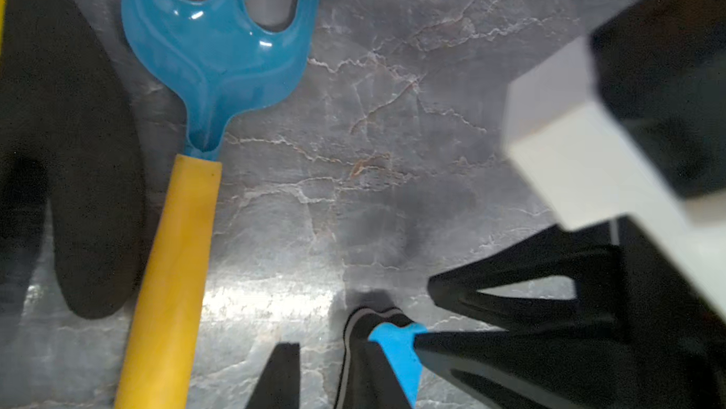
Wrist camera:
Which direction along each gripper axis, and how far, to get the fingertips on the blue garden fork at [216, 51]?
left: 1.5 inches, up: 2.4 inches, forward: 3.0 inches

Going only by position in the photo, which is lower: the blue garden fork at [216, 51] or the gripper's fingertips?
the gripper's fingertips

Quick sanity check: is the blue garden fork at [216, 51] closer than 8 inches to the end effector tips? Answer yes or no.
yes

